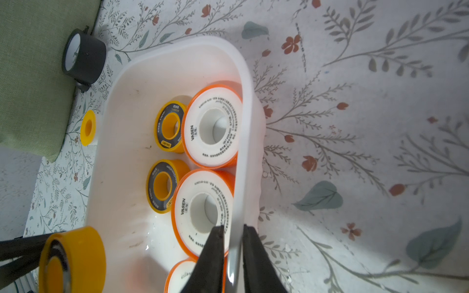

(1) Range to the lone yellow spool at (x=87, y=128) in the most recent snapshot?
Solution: 28.4 centimeters
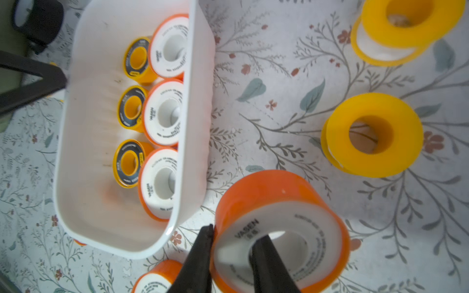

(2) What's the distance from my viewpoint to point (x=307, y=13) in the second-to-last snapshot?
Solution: 14.6 centimeters
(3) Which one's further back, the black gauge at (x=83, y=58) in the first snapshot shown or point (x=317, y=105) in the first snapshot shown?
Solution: the black gauge at (x=83, y=58) in the first snapshot shown
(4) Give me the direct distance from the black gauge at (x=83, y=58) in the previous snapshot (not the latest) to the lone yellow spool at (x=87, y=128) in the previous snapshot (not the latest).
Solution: 12.7 centimeters
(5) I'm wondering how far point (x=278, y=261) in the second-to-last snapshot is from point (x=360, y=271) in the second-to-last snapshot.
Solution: 5.5 centimeters
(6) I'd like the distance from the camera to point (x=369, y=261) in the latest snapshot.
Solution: 13.2 centimeters
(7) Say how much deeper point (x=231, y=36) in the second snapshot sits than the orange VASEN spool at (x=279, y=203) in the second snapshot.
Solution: 12.6 centimeters
